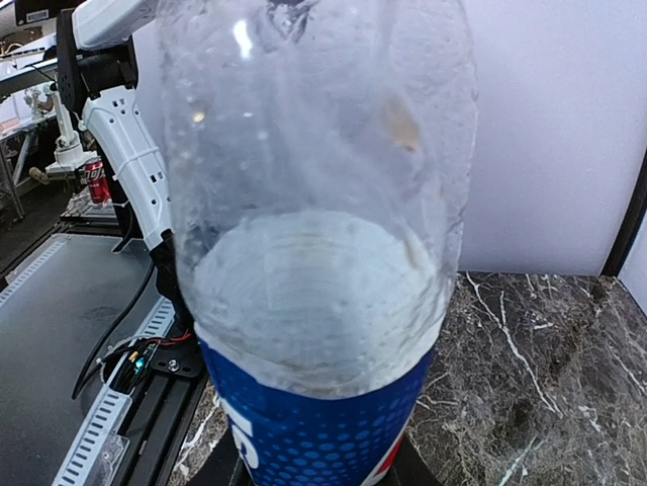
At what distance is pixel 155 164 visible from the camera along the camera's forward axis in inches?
14.02

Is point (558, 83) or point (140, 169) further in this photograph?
point (558, 83)

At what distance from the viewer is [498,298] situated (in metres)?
0.48

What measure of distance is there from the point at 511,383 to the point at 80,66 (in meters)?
0.63

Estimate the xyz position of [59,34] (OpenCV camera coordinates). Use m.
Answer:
(-0.291, -0.238, 0.271)

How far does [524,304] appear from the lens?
1.535ft

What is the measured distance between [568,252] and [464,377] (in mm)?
395

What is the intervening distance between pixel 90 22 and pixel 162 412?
0.43 meters

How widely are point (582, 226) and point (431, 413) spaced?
1.581 ft

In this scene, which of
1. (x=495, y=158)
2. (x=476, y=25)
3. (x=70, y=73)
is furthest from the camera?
(x=495, y=158)

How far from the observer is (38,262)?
22.32 inches

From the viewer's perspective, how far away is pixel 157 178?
0.35 metres

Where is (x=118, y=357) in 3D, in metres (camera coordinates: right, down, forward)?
(-0.259, 0.151, 0.394)

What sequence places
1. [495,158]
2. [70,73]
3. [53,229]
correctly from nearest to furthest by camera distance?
[70,73]
[495,158]
[53,229]

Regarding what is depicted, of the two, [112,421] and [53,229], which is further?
[53,229]

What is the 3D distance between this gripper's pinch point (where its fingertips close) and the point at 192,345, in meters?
0.36

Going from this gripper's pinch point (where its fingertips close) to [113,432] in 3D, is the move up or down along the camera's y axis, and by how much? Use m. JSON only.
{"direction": "down", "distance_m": 0.156}

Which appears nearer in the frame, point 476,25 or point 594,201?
point 476,25

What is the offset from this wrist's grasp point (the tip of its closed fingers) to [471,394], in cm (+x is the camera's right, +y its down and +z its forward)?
(18.3, 12.2, 25.4)

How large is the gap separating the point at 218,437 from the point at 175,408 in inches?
12.87

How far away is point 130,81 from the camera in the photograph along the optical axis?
34.6 cm

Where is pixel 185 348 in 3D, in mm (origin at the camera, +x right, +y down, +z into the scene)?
(-163, 133, 406)

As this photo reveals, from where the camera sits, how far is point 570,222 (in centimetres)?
52.4

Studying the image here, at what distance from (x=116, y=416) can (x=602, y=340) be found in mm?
667

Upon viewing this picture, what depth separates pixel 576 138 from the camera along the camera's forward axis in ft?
1.47

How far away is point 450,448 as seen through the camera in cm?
29.4

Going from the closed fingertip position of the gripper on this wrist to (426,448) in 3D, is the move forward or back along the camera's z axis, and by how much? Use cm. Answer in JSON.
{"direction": "back", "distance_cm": 2.7}
